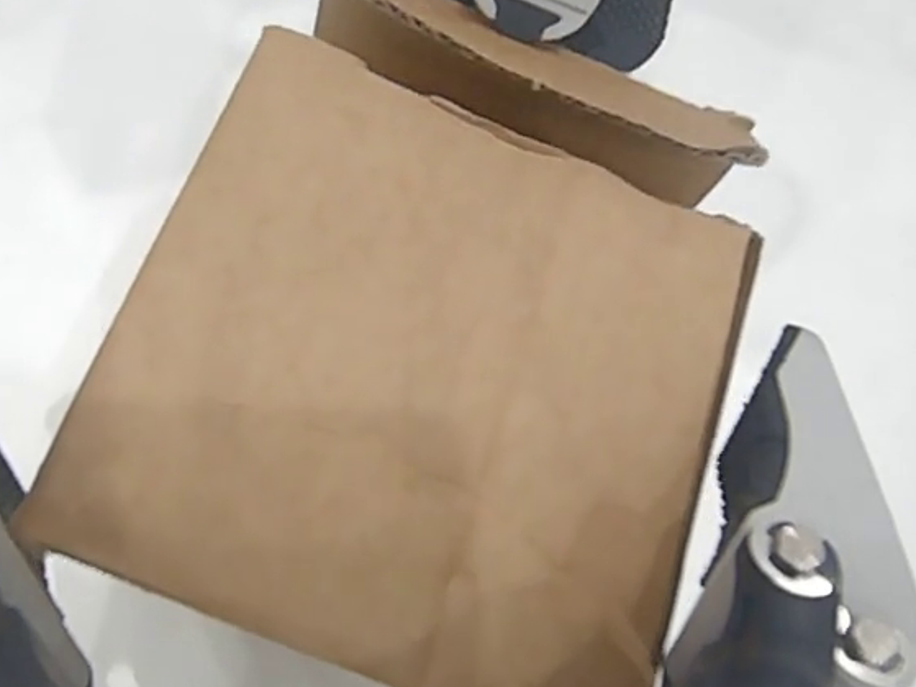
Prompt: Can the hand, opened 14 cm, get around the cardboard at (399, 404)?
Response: yes

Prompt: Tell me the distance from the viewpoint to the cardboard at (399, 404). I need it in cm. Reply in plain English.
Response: Relative to the camera, the cardboard at (399, 404) sits at a depth of 10.0 cm.

